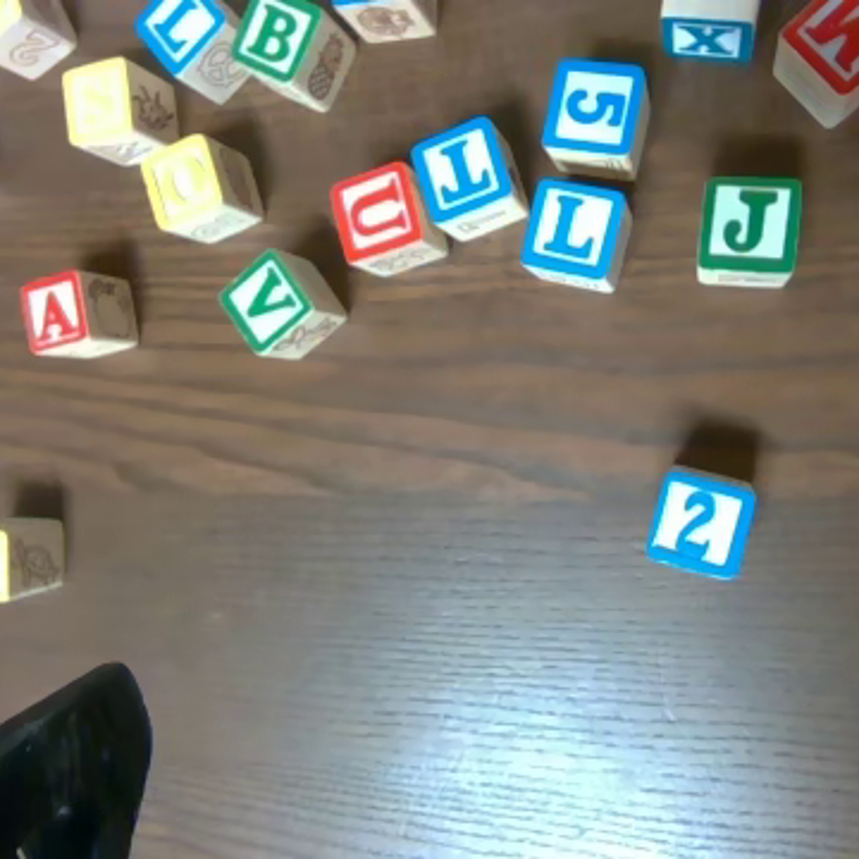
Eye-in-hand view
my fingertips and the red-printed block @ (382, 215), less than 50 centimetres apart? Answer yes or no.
yes
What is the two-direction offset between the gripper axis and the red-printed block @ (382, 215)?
left: 4.7 centimetres / up: 2.5 centimetres
